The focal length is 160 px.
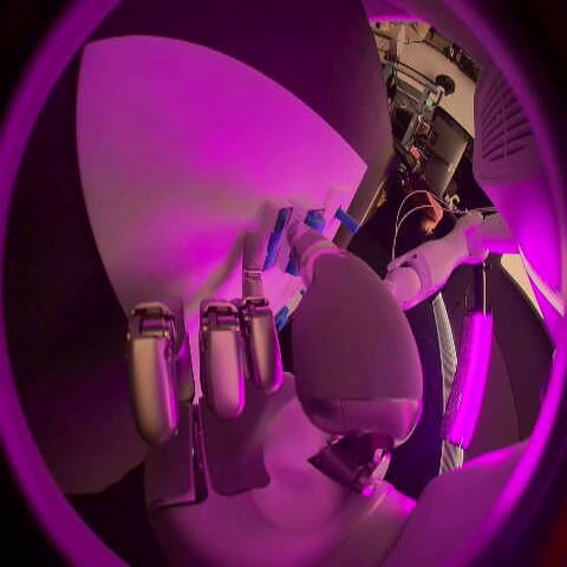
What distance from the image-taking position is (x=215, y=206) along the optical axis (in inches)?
3.38

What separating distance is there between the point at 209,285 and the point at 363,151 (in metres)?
0.276

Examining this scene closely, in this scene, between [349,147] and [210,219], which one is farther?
[349,147]

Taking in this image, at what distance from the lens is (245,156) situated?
0.264 ft

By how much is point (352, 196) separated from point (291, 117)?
256mm

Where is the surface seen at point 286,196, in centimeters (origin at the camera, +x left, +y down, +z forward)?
(-0.6, -6.1, 13.2)

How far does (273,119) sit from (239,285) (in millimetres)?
117

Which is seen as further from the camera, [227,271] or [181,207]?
[227,271]

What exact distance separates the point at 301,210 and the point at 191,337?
0.137 metres

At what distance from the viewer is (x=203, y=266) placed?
105 millimetres

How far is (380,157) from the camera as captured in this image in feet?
1.065

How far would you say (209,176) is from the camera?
72 mm

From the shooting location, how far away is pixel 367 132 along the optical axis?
18.2 centimetres

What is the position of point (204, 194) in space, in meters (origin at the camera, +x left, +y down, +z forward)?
(0.041, -0.039, 0.076)

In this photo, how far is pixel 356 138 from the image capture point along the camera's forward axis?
0.163 metres

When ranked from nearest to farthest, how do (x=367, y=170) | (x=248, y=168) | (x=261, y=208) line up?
(x=248, y=168), (x=261, y=208), (x=367, y=170)

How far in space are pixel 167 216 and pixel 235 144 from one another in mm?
47

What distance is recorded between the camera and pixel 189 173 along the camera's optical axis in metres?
0.063

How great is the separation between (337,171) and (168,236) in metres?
0.194

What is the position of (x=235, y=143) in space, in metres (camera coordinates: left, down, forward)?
(0.024, -0.060, 0.071)

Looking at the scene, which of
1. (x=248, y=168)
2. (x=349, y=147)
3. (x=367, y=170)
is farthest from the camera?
(x=367, y=170)

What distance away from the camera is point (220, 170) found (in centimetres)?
7.5
